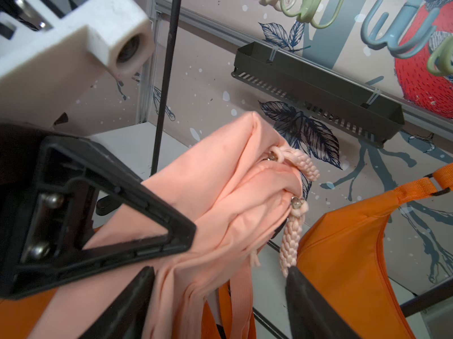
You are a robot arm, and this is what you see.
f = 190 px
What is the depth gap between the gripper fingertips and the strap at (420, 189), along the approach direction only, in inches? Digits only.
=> 6.1
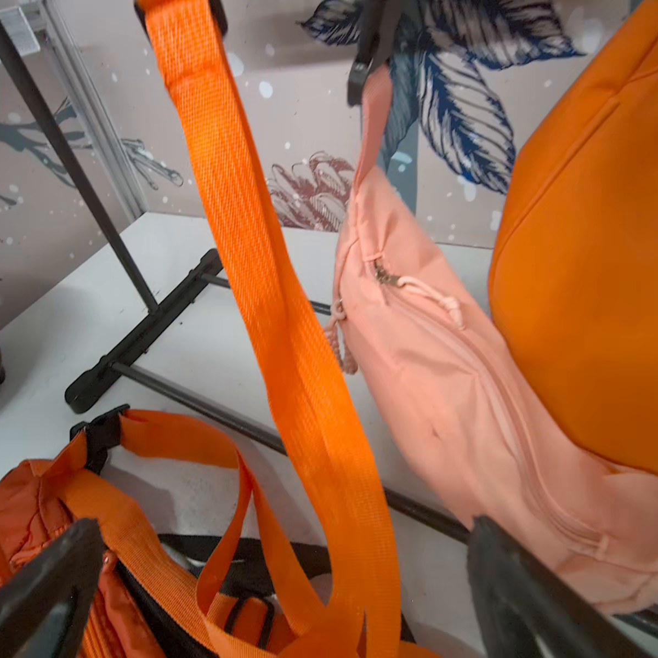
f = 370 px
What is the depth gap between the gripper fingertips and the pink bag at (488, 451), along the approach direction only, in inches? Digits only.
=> 4.1
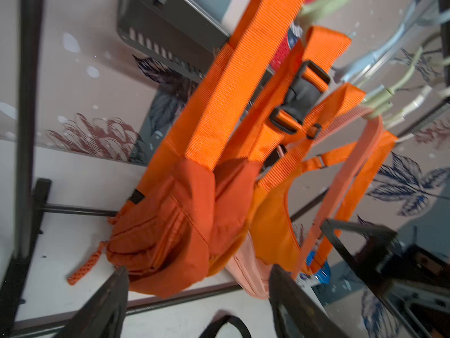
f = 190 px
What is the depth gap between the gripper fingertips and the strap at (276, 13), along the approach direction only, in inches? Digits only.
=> 5.2
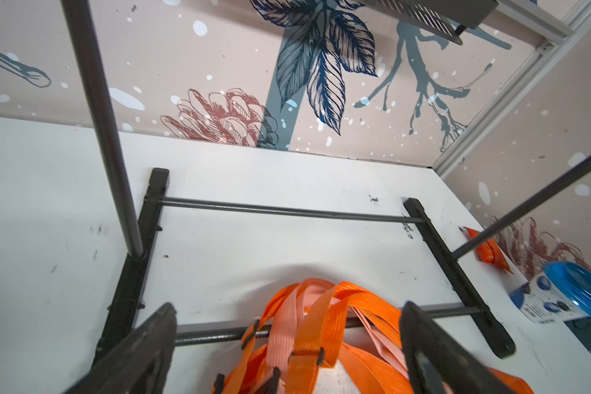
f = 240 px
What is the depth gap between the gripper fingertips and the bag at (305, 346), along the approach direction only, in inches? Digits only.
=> 2.5
